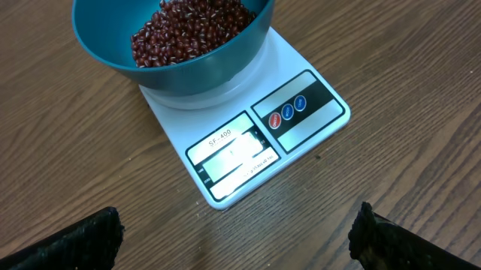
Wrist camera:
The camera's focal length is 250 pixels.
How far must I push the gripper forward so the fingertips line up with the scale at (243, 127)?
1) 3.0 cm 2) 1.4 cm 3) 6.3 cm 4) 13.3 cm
4
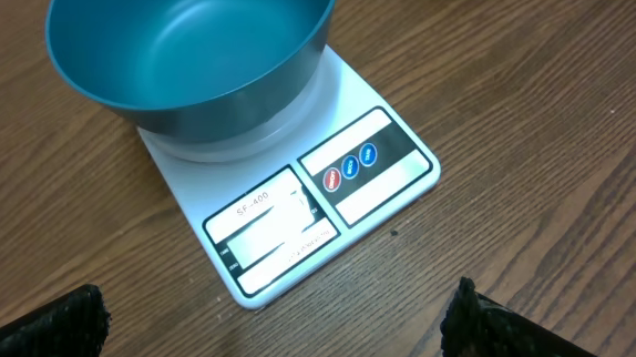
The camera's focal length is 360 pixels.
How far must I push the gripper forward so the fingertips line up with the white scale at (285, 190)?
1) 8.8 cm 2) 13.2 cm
2
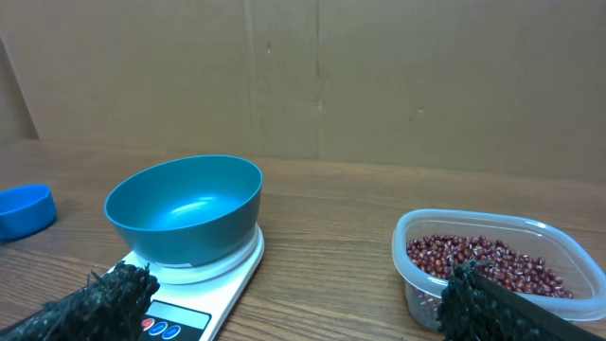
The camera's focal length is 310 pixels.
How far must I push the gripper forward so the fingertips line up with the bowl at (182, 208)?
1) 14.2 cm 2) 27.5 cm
2
